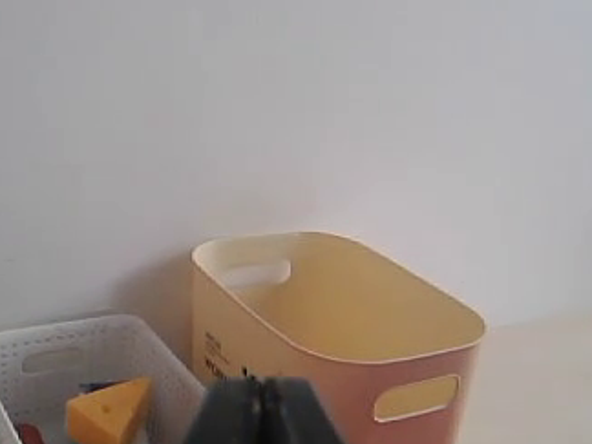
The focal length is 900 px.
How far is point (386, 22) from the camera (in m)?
0.821
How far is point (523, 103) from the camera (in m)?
0.941
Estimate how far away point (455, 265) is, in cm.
97.7
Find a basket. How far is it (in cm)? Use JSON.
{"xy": [317, 307], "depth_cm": 87.5}
